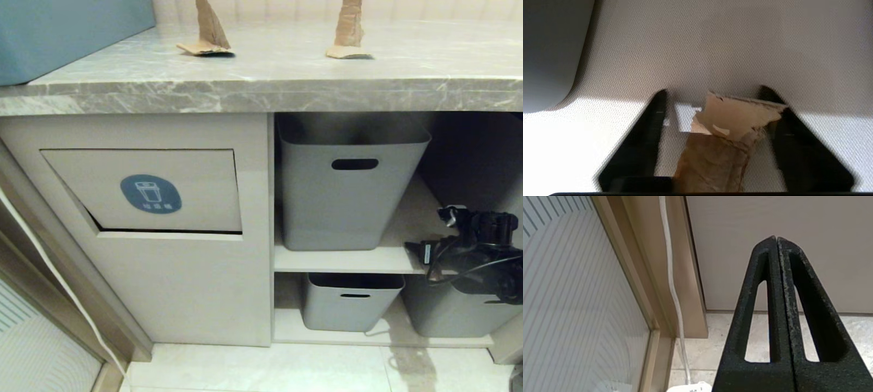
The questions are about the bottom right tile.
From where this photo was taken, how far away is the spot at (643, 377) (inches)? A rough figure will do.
26 in
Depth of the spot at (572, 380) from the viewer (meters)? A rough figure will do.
0.43 m
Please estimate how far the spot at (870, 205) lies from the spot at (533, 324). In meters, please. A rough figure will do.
0.46 m
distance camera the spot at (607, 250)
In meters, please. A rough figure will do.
0.50 m
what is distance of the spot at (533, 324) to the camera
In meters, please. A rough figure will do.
0.35 m
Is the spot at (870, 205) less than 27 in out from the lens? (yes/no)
yes
